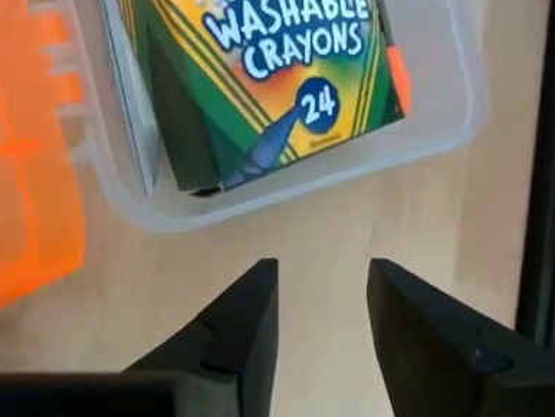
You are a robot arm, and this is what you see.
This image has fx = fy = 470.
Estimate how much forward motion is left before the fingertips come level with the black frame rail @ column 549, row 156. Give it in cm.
about 13.5 centimeters
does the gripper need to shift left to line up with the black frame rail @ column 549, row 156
nope
